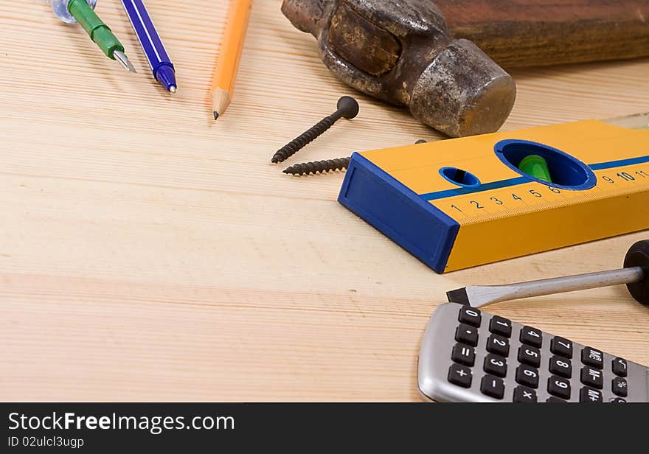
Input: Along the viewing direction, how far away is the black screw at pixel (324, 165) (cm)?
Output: The black screw at pixel (324, 165) sits about 51.3cm away.
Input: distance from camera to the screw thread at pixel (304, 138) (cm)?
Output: Its depth is about 52.8cm.
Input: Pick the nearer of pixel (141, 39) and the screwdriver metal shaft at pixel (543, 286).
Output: the screwdriver metal shaft at pixel (543, 286)
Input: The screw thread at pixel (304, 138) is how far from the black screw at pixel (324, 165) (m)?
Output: ~0.021m
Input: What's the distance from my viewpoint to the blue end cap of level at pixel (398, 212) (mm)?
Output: That's 476mm.
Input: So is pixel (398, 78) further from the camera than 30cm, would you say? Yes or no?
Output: yes
